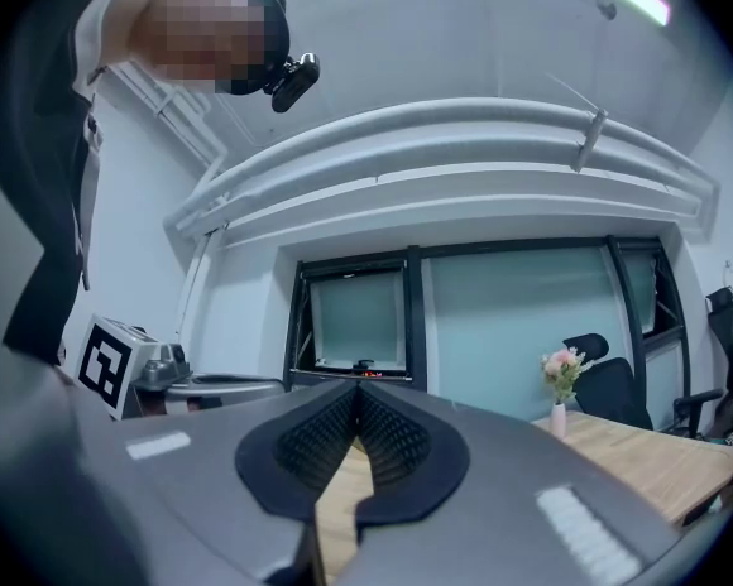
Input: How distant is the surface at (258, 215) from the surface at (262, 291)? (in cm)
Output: 63.8
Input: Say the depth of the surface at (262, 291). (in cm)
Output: 123.9
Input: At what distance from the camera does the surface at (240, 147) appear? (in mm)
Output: 1694
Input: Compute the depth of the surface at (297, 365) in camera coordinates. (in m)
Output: 1.342
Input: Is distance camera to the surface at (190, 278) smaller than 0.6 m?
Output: No.
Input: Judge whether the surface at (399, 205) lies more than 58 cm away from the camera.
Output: Yes.
